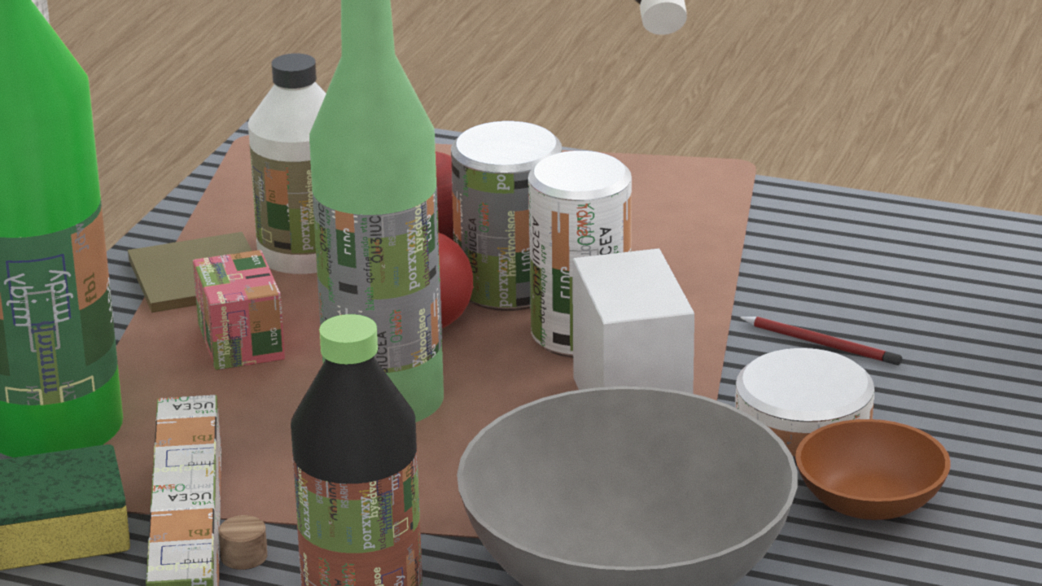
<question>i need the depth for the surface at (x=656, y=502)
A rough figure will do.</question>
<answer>roughly 157 centimetres</answer>
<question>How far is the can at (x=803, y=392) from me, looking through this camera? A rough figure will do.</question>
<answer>roughly 164 centimetres</answer>
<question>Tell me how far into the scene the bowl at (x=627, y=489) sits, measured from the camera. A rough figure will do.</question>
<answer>roughly 158 centimetres</answer>
